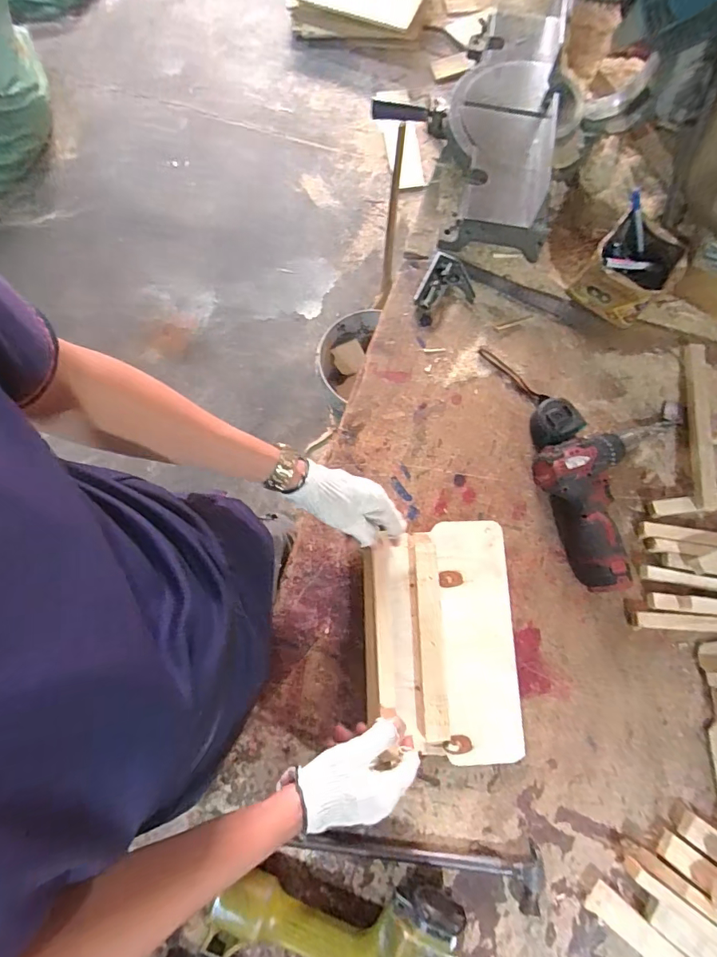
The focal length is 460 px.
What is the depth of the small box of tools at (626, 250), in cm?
66.5
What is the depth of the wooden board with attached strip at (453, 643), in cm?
56.3
